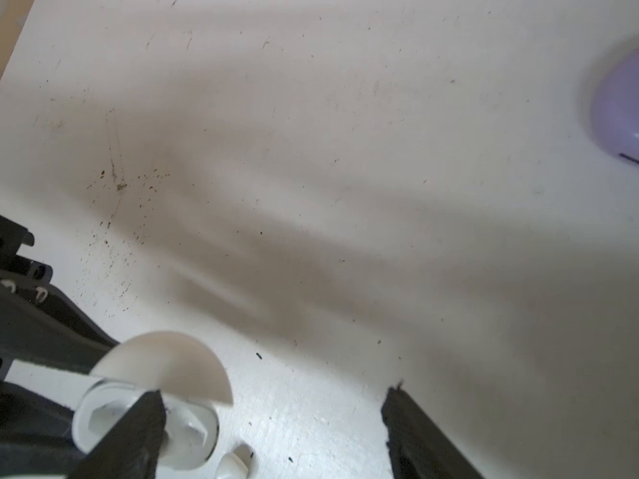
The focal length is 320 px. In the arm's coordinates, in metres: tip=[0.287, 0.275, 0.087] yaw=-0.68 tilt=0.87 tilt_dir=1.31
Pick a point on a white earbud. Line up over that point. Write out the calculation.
White earbud: pixel (230, 476)
Where the gripper would land: (339, 378)
Error right in the picture ≈ -0.058 m
Error up in the picture ≈ -0.046 m
Picture right, in the arm's axes = (cos(yaw), sin(yaw)) = (cos(-0.68), sin(-0.68)) = (0.778, -0.629)
Picture up, in the arm's axes = (-sin(yaw), cos(yaw)) = (0.629, 0.778)
Move = error right × picture right + error up × picture up = -0.058 × (0.778, -0.629) + (-0.046) × (0.629, 0.778) = (-0.074, 0.001) m
New position = tip + move = (0.287, 0.275) + (-0.074, 0.001) = (0.213, 0.276) m
Distance to move = √((-0.074)² + 0.001²) = 0.074 m
Lined up before the move (within 0.02 m)? 0.074 ≥ 0.02, so no
